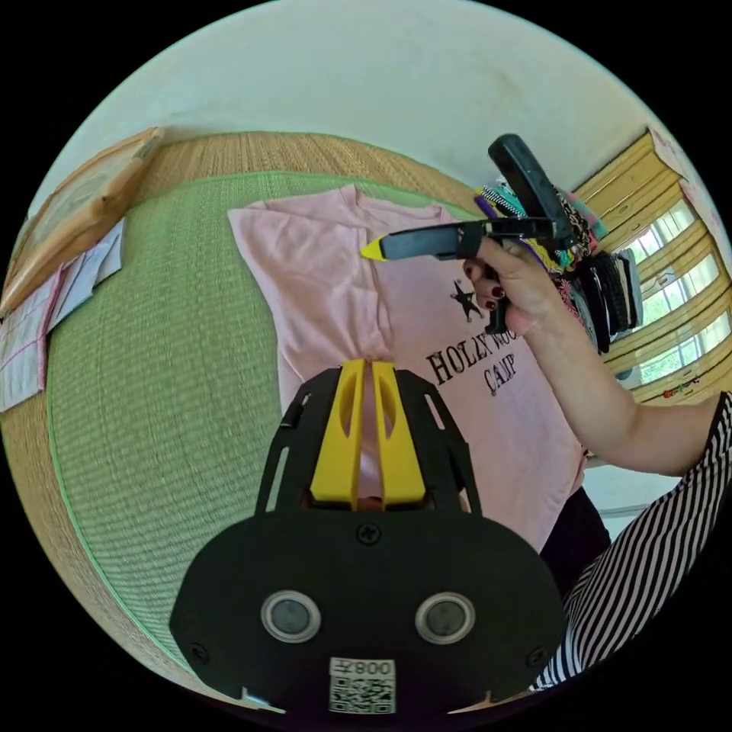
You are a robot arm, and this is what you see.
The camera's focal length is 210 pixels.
(1) When you look at this photo, can you tell me which of the two, the spot at pixel (222, 210) or the spot at pixel (221, 393), is positioned farther away from the camera that took it?
Solution: spot at pixel (222, 210)
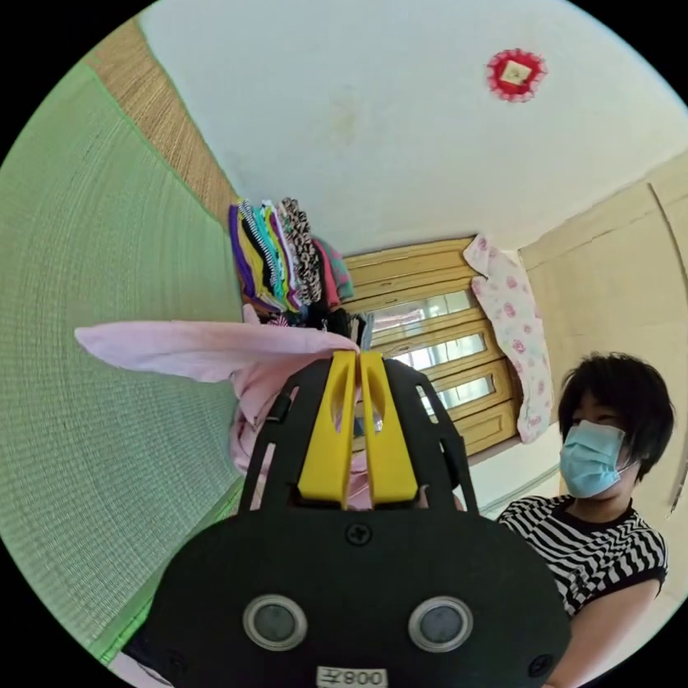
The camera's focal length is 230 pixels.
(2) When you look at this photo, can you tell me which of the two, the spot at pixel (311, 208) or the spot at pixel (465, 334), is positioned farther away from the camera that took it?
Solution: spot at pixel (465, 334)
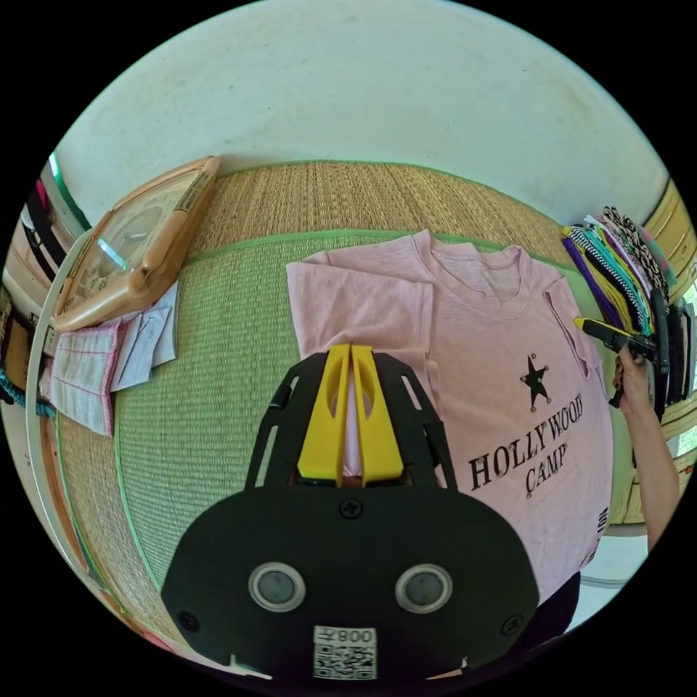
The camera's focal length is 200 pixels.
(3) When you look at this photo, can you tell me which of the two, the spot at pixel (268, 284) or the spot at pixel (401, 206), is positioned farther away from the camera that took it?
Solution: spot at pixel (401, 206)
